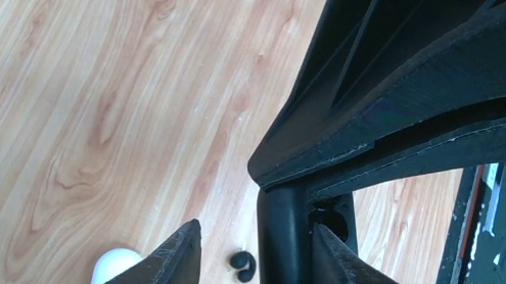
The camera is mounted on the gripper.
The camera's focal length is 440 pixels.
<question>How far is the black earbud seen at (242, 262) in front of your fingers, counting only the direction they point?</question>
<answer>About 10.4cm</answer>
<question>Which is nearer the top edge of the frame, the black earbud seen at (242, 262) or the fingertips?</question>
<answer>The fingertips</answer>
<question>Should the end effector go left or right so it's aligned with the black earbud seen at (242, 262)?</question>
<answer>Left</answer>
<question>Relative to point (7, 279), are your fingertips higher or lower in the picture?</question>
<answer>Higher</answer>
